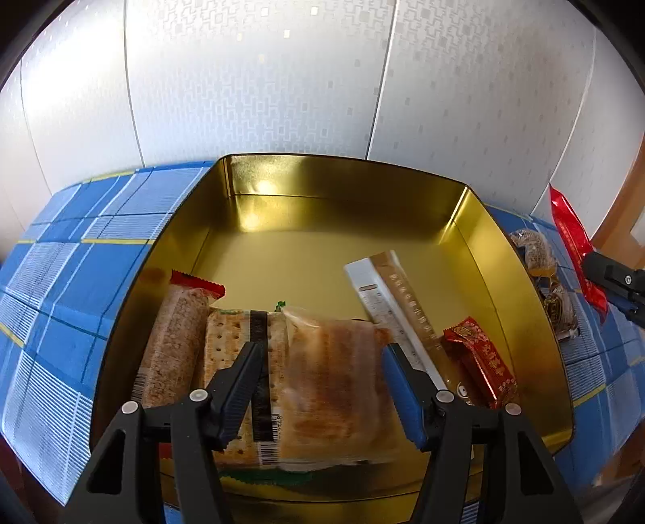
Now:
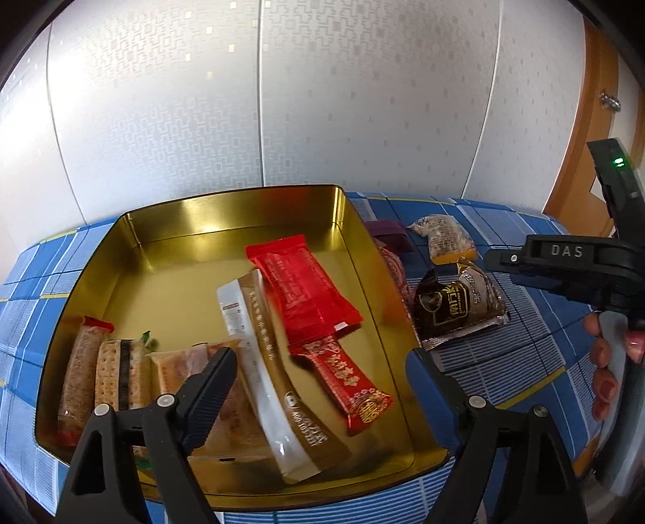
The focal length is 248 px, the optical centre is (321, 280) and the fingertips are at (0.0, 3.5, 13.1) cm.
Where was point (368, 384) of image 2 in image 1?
[509, 374]
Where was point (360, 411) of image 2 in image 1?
[505, 398]
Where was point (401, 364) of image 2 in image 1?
[541, 359]
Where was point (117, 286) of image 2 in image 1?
[206, 242]
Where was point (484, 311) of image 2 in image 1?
[565, 323]
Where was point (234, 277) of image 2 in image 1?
[363, 254]
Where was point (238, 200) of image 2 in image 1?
[361, 170]
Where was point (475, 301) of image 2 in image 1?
[563, 313]
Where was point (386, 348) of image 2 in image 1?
[509, 342]
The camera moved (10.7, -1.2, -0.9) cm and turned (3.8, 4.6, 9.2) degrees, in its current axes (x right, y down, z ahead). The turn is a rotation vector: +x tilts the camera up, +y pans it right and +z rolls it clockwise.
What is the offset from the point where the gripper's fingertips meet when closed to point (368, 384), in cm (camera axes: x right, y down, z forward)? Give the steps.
Same point in image 1: (509, 374)
Lens distortion: too large to triangulate
Estimated depth ≈ 14.8 cm
Right of the camera ≈ 3.0 cm
Down from the camera ≈ 6.7 cm
From the fingertips = (right, down, depth) − fingertips = (3.0, 6.7, 14.8) − (0.0, 3.5, 13.1) = (3.0, 3.2, 1.7) cm
Would the fingertips close on that exact spot? no
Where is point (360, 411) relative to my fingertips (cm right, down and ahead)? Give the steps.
Same point in image 1: (505, 398)
Lens distortion: too large to triangulate
Estimated depth ≈ 13.7 cm
Right of the camera ≈ 2.4 cm
Down from the camera ≈ 8.1 cm
From the fingertips = (right, down, depth) − fingertips = (2.4, 8.1, 13.7) − (0.0, 3.5, 13.1) = (2.4, 4.6, 0.6) cm
Would the fingertips close on that exact spot? no
